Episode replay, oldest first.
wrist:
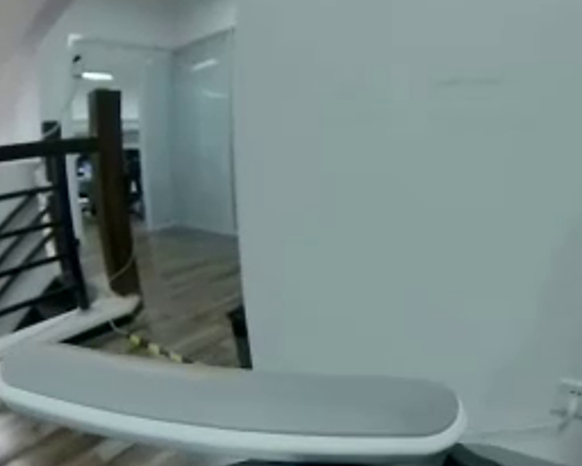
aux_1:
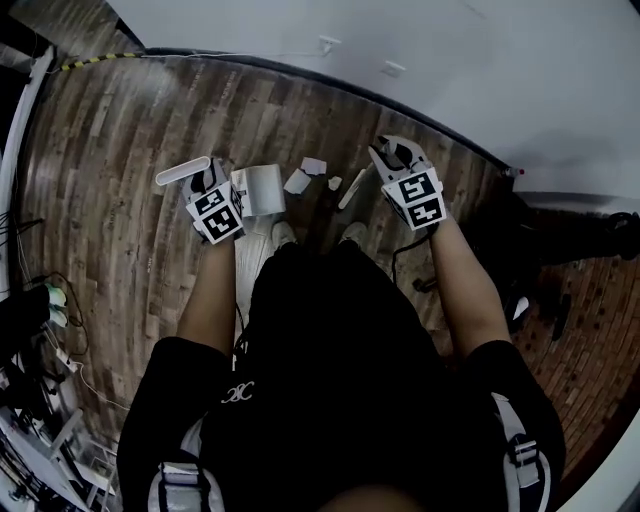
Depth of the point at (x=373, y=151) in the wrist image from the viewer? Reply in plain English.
About 76.0cm.

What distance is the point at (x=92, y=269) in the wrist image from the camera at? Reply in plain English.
271.1cm.

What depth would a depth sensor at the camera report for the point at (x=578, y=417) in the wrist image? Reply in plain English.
Depth: 50.1cm.

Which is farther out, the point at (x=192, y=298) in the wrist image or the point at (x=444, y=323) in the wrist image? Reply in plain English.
The point at (x=192, y=298) in the wrist image, by depth.

